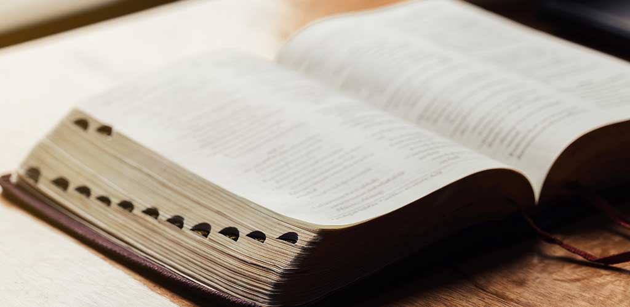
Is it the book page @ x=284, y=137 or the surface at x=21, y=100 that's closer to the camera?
The book page @ x=284, y=137.
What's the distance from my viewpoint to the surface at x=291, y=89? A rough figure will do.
Roughly 690 mm.
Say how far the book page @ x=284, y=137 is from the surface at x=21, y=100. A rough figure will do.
Roughly 244 mm.
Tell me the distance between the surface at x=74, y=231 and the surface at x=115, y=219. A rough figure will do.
Roughly 25 mm.
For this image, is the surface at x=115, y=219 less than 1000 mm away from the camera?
Yes.
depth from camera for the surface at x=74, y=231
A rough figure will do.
Roughly 620 mm.
